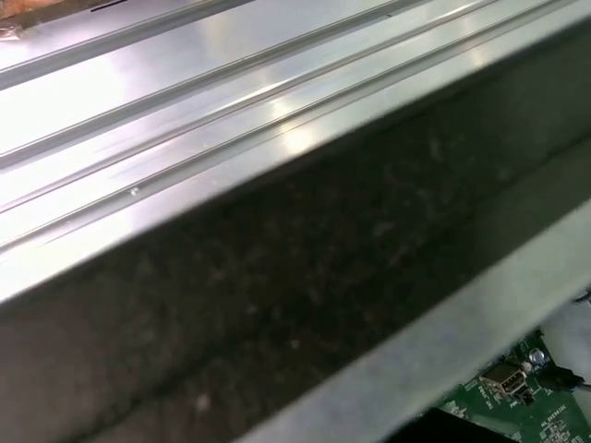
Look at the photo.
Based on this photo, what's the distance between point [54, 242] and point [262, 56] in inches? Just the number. 5.7
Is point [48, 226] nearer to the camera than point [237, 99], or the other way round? point [48, 226]
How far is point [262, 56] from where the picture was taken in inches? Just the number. 8.0
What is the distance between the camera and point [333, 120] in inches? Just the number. 8.1
